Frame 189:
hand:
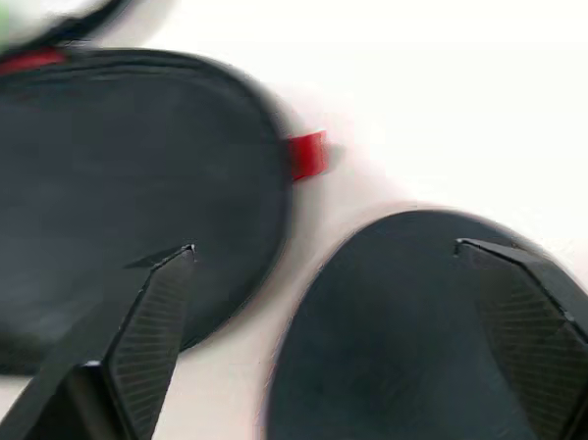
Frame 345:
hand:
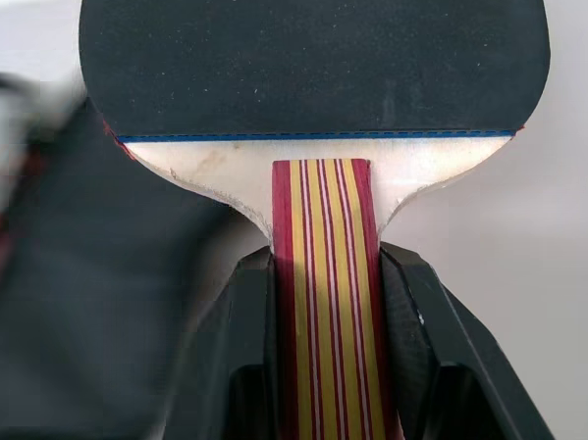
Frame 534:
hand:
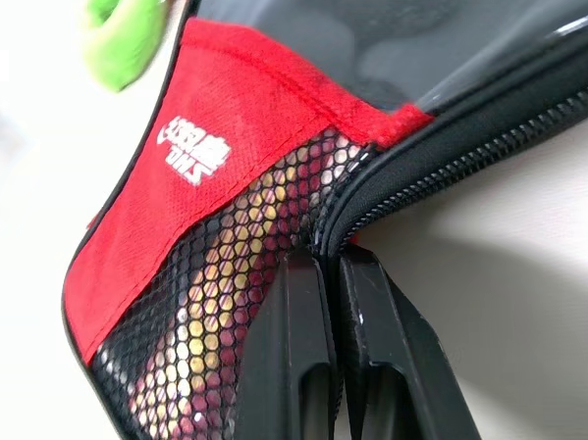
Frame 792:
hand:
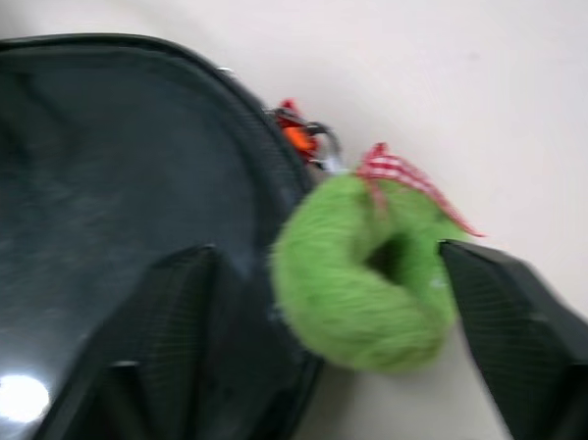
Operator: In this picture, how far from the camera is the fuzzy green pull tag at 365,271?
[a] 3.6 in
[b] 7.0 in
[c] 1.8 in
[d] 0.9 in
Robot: a
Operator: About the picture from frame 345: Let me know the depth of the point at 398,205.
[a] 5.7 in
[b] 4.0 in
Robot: b
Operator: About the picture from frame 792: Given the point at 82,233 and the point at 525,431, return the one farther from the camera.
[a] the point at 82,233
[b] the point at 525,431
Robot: a
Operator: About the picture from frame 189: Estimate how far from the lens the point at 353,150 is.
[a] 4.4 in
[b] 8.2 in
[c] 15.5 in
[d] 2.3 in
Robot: b
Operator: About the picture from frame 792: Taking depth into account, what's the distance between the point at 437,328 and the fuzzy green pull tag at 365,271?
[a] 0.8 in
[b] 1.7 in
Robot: a
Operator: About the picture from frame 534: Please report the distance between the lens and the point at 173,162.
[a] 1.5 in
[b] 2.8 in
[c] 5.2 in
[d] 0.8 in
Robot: c
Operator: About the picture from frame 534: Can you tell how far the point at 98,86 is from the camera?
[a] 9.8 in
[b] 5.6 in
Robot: a
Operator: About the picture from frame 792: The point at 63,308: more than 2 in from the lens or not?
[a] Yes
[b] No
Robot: a
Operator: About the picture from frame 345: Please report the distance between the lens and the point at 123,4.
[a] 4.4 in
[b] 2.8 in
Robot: a
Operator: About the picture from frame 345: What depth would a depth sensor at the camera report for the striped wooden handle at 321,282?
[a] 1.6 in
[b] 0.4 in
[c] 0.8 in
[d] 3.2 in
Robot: d
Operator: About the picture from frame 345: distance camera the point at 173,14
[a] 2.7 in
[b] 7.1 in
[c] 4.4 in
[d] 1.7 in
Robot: c
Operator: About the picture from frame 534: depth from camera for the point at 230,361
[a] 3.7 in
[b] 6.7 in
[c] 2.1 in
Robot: a
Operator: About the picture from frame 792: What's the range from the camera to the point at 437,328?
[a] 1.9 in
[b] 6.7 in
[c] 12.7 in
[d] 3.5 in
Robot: d
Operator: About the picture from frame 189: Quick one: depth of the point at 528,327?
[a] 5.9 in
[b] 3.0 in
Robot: b
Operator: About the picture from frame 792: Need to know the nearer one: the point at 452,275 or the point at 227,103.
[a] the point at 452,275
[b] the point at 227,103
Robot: a
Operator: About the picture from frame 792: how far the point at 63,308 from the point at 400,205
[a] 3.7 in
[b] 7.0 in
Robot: a
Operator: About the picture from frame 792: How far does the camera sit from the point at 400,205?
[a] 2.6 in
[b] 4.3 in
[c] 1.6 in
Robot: b
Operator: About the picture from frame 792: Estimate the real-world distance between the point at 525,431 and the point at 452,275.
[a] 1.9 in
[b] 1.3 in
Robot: b
